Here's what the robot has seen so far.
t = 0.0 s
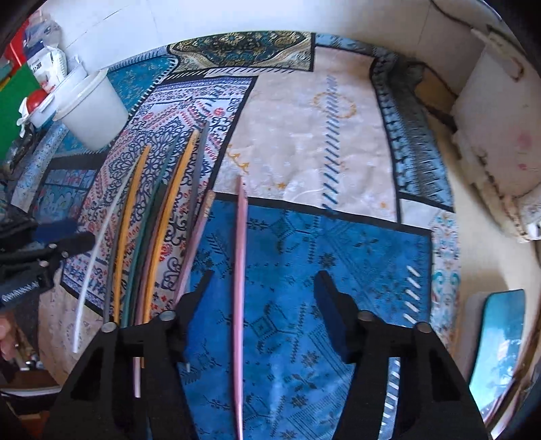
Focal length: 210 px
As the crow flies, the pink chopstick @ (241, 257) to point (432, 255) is 17.1 cm.
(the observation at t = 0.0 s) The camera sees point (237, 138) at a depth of 19.6 cm.
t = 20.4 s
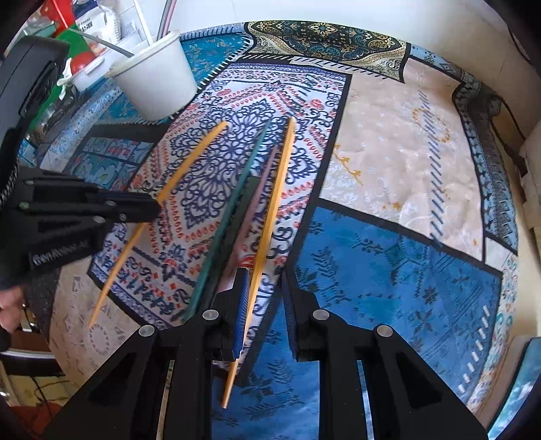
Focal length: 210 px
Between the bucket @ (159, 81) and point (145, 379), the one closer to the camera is point (145, 379).
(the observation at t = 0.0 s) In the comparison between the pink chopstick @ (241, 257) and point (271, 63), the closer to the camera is the pink chopstick @ (241, 257).
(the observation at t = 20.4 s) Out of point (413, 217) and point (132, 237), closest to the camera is point (413, 217).
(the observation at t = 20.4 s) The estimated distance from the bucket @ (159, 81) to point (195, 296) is 21.1 cm.
